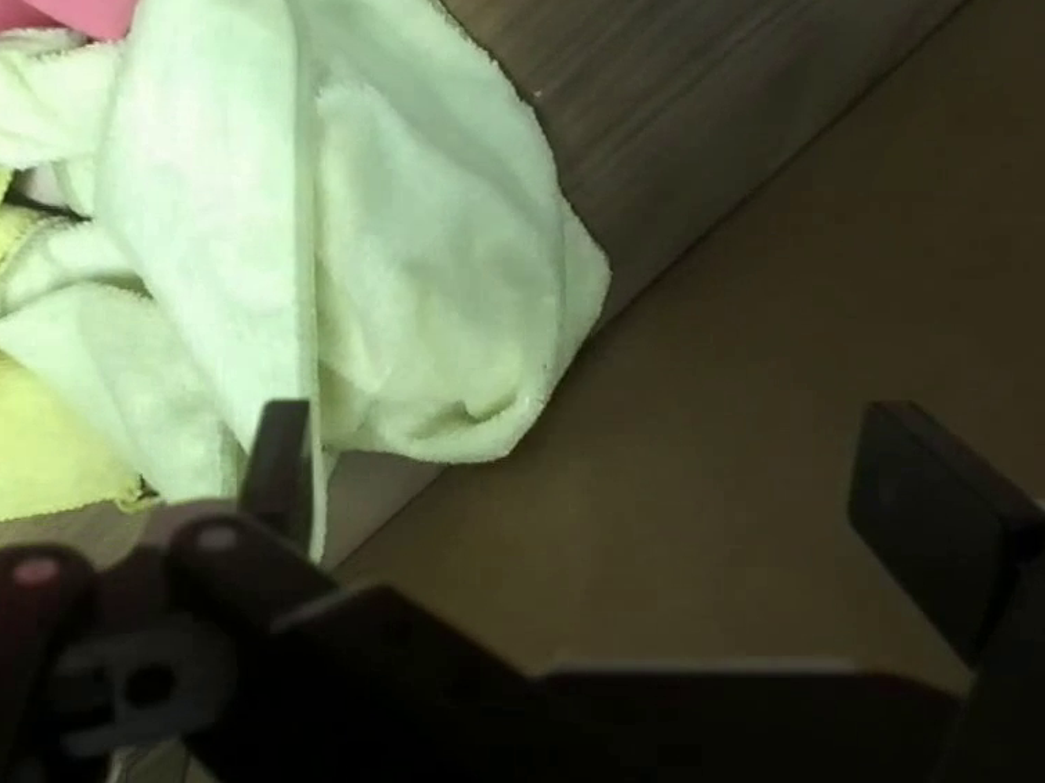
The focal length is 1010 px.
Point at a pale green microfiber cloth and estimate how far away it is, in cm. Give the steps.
Pixel: (332, 251)
Endpoints: (67, 32), (521, 433)
Size in pixels = sqrt((521 - 67)**2 + (433 - 32)**2) = 606 px
True size ~ 18.0 cm
Depth = focal length * true size / size in pixels = 1010 * 18.0 / 606 = 30.0 cm
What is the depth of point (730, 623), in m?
0.21
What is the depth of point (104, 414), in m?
0.33
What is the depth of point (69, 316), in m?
0.32
